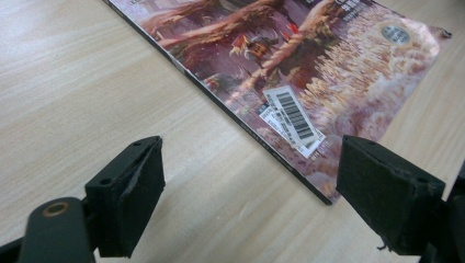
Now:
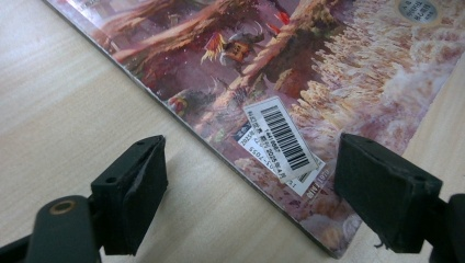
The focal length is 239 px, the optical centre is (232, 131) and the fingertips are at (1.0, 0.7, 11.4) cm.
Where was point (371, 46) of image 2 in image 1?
[359, 57]
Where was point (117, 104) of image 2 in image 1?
[160, 81]
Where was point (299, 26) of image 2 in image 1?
[306, 36]
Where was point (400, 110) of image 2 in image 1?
[381, 105]
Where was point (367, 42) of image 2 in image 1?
[357, 53]
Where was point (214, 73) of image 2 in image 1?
[240, 64]
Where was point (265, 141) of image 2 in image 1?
[280, 117]
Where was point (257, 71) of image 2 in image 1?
[273, 66]
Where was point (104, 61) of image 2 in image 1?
[148, 47]
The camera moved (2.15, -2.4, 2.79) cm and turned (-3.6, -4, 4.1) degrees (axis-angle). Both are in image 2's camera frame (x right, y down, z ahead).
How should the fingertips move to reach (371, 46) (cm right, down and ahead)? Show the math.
In image 1: (359, 57)
Lens distortion: small
Without the rotation = (359, 57) rotated by (3.6, 4, -4.1) degrees = (378, 27)
Parallax in y = 27 − 46 = -19 px
Pixels from centre = 27 − 131 = -104 px
Depth = (focal length × move down − pixels from centre × move ahead) / parallax = (239 × (-2.4) − (-104) × 2.79) / (-19) = (-573.6 − (-290.16)) / (-19) = -283.44 / (-19) = 14.9 cm
Right of the camera = (x − centre x) × depth / focal length = (371 − 232) × 14.9 / 239 = 8.7 cm
Down from the camera = (y − centre y) × depth / focal length = (46 − 131) × 14.9 / 239 = -5.3 cm
From the fingertips = (right, down, depth) − fingertips = (8.7, -5.3, 14.9) − (1.0, 0.7, 11.4) = (7.7, -6.0, 3.5) cm
Between the fingers? no
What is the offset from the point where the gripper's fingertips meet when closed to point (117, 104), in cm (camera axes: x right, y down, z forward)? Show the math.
In image 1: (160, 81)
Lens distortion: small
Without the rotation = (160, 81) rotated by (3.6, 4, -4.1) degrees = (173, 71)
Parallax in x = 173 − 117 = 56 px
Pixels from centre = 173 − 232 = -59 px
Depth = (focal length × move right − pixels from centre × move ahead) / parallax = (239 × 2.15 − (-59) × 2.79) / 56 = (513.85 − (-164.61)) / 56 = 678.46 / 56 = 12.1 cm
Right of the camera = (x − centre x) × depth / focal length = (117 − 232) × 12.1 / 239 = -5.8 cm
Down from the camera = (y − centre y) × depth / focal length = (104 − 131) × 12.1 / 239 = -1.4 cm
From the fingertips = (right, down, depth) − fingertips = (-5.8, -1.4, 12.1) − (1.0, 0.7, 11.4) = (-6.8, -2.1, 0.7) cm
Between the fingers? no
